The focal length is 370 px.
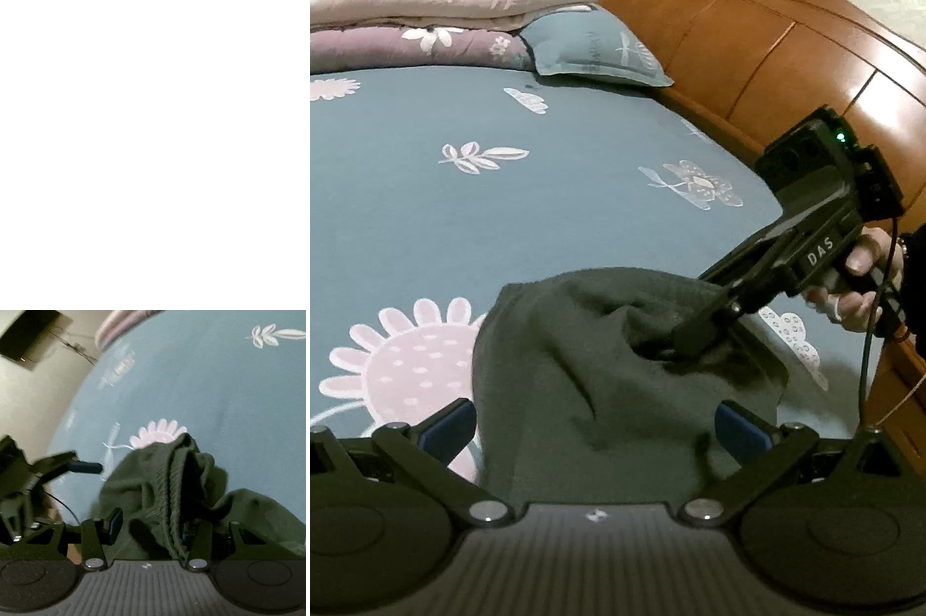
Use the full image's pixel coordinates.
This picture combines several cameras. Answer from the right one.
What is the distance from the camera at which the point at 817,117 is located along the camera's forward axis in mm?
209

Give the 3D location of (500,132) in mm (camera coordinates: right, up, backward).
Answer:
(-167, 258, -474)

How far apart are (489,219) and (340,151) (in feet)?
0.74

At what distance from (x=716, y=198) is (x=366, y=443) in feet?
2.09

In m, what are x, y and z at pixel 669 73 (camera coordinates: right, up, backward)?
(0.164, 0.713, -0.946)

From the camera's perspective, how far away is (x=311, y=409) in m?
0.16

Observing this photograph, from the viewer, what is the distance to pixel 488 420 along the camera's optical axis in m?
0.18

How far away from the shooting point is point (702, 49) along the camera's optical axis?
855 millimetres

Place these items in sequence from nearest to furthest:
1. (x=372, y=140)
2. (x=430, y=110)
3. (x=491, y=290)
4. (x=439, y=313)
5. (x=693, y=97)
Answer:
(x=439, y=313) < (x=491, y=290) < (x=372, y=140) < (x=430, y=110) < (x=693, y=97)

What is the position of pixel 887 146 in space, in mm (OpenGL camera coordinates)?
(661, 391, -650)

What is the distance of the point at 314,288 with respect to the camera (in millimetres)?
206

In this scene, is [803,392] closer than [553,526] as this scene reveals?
No

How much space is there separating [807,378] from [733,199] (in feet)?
1.29

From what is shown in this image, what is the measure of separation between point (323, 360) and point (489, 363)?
0.384ft

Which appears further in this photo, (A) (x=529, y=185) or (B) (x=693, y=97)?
(B) (x=693, y=97)

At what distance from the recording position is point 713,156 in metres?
0.80

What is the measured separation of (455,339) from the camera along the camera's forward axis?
0.23 m

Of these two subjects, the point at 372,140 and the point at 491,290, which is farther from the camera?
the point at 372,140

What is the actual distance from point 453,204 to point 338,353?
0.20m

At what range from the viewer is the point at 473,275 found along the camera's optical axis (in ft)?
0.93

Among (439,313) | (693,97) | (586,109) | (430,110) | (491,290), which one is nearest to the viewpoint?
(439,313)

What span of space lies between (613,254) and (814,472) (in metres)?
0.32

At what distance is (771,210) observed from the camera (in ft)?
2.35
